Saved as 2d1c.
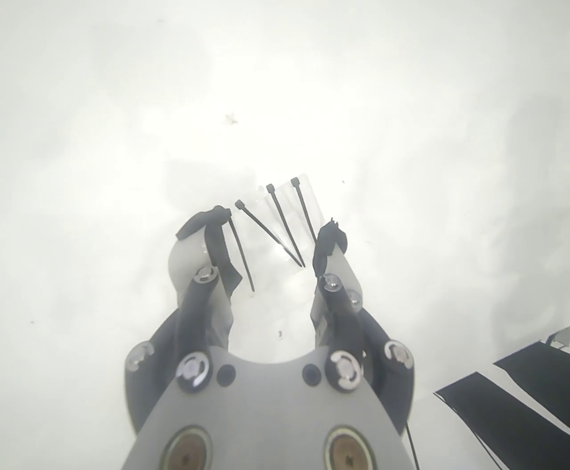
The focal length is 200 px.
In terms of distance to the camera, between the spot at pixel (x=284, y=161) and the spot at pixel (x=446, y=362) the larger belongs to the spot at pixel (x=446, y=362).
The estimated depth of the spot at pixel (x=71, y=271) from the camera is 16.6 cm.
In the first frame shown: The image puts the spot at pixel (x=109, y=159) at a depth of 15.0 cm.
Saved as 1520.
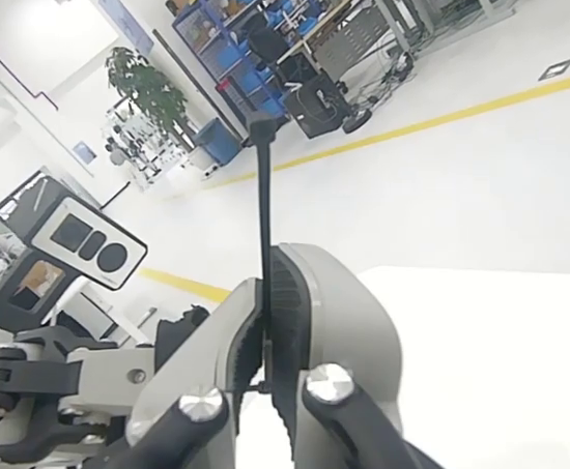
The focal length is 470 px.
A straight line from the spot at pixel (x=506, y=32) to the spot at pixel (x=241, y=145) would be 345.9 cm long.
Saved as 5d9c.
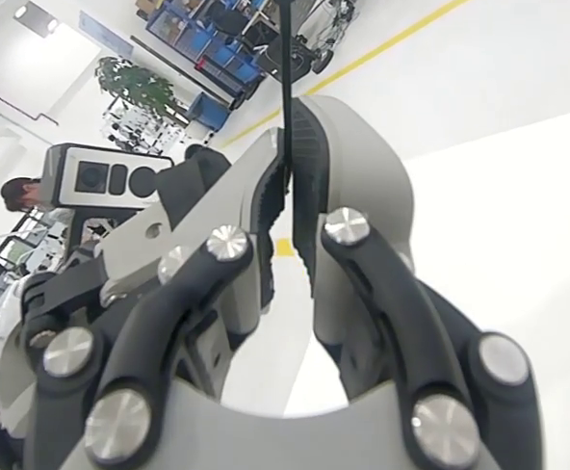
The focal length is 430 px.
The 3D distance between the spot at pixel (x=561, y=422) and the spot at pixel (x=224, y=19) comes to 497.7 cm.
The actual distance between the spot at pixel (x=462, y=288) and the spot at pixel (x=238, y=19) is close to 476.9 cm.
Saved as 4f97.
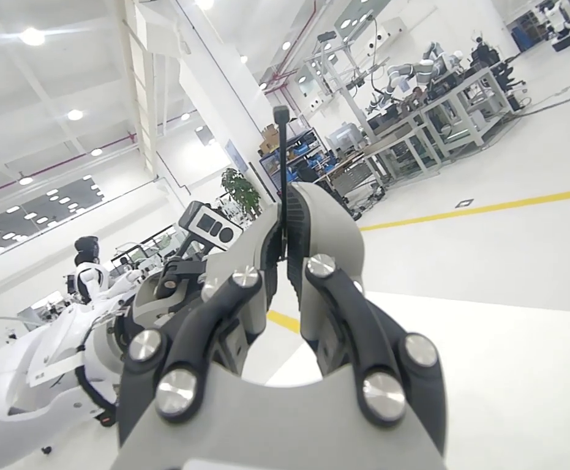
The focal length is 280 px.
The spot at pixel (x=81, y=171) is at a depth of 695.8 cm.
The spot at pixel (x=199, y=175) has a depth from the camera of 754.3 cm.
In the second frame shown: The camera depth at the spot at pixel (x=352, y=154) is 333.1 cm.
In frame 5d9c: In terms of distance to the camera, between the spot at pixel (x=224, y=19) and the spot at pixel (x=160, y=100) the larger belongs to the spot at pixel (x=160, y=100).
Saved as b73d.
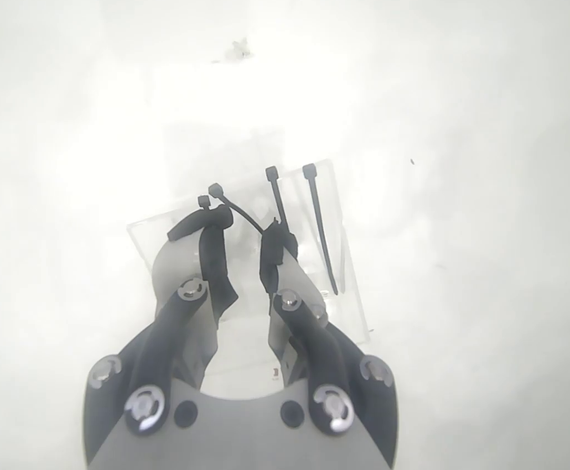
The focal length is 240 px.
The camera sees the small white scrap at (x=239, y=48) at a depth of 12.4 cm.
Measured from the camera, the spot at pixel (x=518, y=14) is 13.4 cm away.
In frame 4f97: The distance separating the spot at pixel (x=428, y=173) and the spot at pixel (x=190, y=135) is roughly 639.6 cm.
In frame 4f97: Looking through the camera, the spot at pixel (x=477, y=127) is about 327.7 cm away.
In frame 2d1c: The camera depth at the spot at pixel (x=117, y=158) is 15.0 cm.
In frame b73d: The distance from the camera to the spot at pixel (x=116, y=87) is 12.2 cm.
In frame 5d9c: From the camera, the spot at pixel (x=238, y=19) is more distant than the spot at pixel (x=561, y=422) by 411.1 cm.
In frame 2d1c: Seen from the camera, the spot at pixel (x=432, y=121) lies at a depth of 17.8 cm.
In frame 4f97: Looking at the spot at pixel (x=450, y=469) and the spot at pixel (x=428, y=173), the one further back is the spot at pixel (x=428, y=173).
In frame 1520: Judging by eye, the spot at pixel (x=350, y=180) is 298.3 cm from the camera.
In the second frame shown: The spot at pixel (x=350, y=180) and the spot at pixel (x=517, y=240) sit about 146.7 cm from each other.
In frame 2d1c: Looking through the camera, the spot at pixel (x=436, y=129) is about 18.1 cm away.
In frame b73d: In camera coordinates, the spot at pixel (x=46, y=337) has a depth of 16.2 cm.
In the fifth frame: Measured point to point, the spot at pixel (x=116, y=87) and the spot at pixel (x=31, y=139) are 6.2 cm apart.
